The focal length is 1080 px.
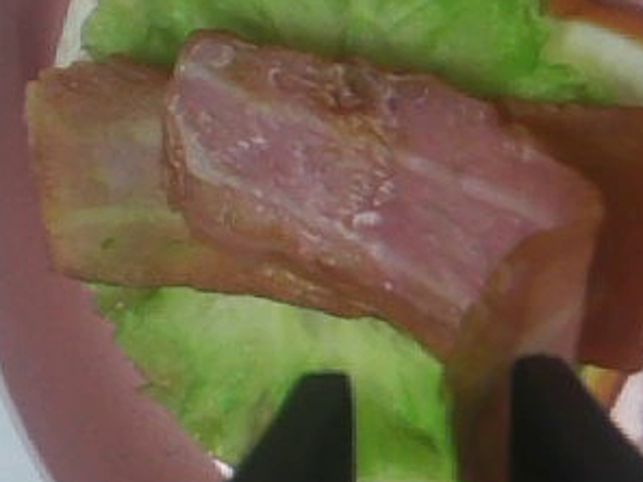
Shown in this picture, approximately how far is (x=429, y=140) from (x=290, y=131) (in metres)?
0.027

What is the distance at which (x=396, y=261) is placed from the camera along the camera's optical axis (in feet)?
0.614

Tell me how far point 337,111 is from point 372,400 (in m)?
0.055

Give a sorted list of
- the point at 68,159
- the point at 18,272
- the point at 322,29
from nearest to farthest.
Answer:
the point at 322,29, the point at 68,159, the point at 18,272

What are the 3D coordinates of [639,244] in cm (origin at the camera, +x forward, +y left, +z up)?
(16.5, -4.9, -0.1)

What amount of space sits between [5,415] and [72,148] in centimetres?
10.7

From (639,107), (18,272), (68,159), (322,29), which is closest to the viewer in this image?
(639,107)

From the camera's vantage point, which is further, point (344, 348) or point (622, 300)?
point (344, 348)

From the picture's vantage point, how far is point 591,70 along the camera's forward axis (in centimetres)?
16.9

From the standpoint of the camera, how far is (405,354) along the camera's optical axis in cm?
19.7

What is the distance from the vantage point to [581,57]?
16.9 centimetres

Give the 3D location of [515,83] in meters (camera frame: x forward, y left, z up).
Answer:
(0.174, -0.032, 0.026)

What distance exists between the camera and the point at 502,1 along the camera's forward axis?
0.172 meters

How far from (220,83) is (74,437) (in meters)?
0.095

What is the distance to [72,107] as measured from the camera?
0.705ft

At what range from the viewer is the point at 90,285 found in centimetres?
22.8

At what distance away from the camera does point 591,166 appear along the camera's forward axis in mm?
165

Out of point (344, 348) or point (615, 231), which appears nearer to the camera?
point (615, 231)

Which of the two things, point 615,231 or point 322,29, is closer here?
point 615,231

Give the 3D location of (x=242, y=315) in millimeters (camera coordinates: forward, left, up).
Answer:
(214, 15, -14)

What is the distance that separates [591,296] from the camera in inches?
6.61

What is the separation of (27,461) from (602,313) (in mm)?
180

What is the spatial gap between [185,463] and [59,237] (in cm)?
6.3
